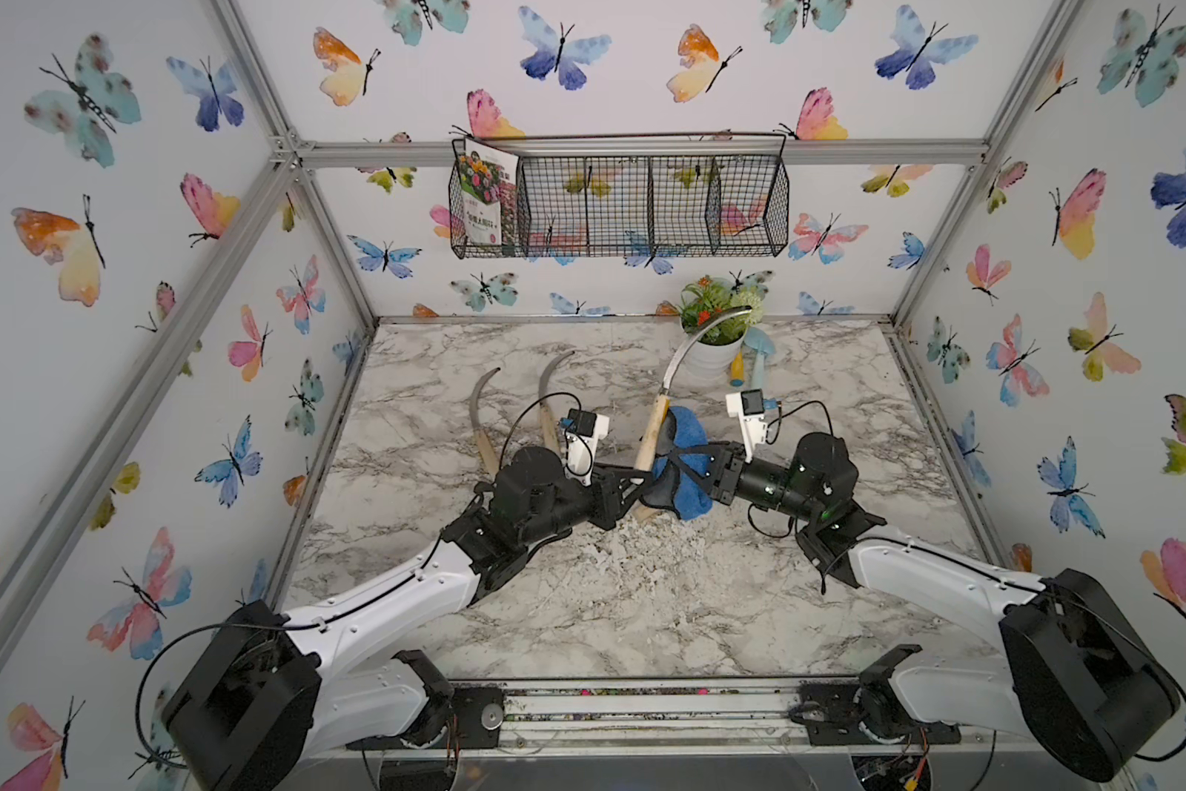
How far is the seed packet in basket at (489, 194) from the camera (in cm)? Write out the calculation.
Edges: (489, 144), (489, 244)
True size ≈ 15.5 cm
Apparent size = 244 - 144 = 100 px
Focal length ≈ 560 px
Depth = focal length * true size / apparent size = 560 * 15.5 / 100 = 86.8 cm
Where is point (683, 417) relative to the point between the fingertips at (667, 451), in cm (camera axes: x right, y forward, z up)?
2.1, 0.1, 4.5
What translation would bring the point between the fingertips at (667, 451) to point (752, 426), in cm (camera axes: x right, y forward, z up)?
10.5, -4.1, 3.7
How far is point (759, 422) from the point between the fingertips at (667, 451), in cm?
12.8
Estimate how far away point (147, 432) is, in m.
0.616
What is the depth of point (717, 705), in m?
0.779
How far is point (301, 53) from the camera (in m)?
0.849
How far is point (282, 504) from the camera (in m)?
0.980
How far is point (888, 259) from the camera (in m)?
1.160
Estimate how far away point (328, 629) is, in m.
0.456
